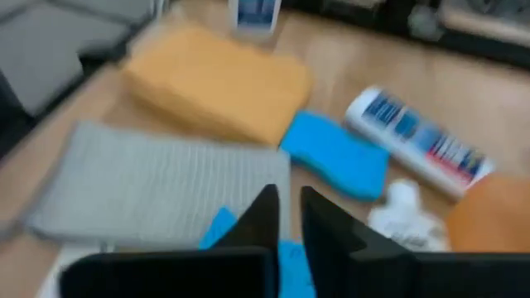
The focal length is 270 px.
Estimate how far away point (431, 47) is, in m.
0.39
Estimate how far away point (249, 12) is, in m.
0.35
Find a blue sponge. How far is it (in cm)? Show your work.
Position in the image: (346, 160)
Edges: (288, 129), (383, 182)
Size in pixels = sqrt((383 - 288)^2 + (182 - 129)^2) = 109 px
True size: about 9.7 cm
Depth = focal length * true size / size in pixels = 270 * 9.7 / 109 = 24.0 cm
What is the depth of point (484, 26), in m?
0.42
